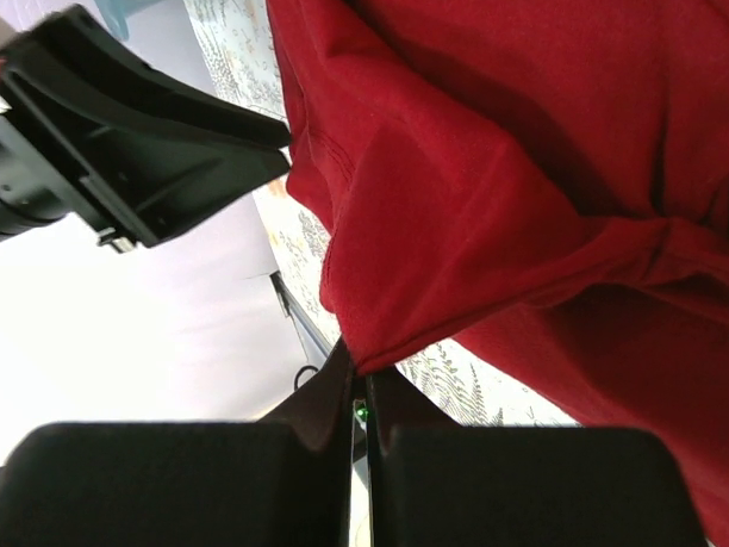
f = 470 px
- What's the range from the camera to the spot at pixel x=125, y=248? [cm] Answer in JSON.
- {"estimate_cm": 23.7}
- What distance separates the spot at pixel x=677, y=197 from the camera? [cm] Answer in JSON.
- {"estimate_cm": 9.7}
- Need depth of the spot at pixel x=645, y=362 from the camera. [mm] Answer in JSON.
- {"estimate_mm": 111}
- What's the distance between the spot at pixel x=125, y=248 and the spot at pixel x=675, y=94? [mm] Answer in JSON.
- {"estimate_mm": 235}
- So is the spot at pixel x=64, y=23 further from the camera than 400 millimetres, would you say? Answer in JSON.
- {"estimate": false}
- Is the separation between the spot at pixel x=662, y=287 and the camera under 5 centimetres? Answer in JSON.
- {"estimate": false}
